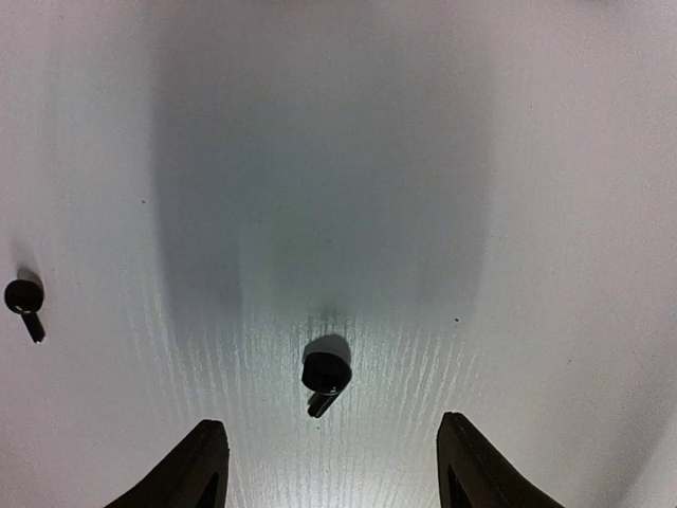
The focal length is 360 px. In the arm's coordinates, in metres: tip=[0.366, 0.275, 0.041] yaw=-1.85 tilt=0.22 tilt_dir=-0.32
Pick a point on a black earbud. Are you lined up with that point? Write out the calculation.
Black earbud: pixel (24, 295)
Spot straight below the gripper: (327, 383)
Gap right in the picture ≈ -0.129 m
Gap up in the picture ≈ 0.031 m
Picture right, in the arm's axes = (cos(yaw), sin(yaw)) = (cos(-1.85), sin(-1.85)) = (-0.276, -0.961)
Picture up, in the arm's axes = (-sin(yaw), cos(yaw)) = (0.961, -0.276)
Move = gap right · picture right + gap up · picture up = -0.129 · (-0.276, -0.961) + 0.031 · (0.961, -0.276) = (0.065, 0.115) m
Goal = tip + move = (0.366, 0.275) + (0.065, 0.115) = (0.431, 0.390) m
Length of the move = √(0.065² + 0.115²) = 0.132 m
Lined up (within 0.02 m)? 0.132 ≥ 0.02, so no
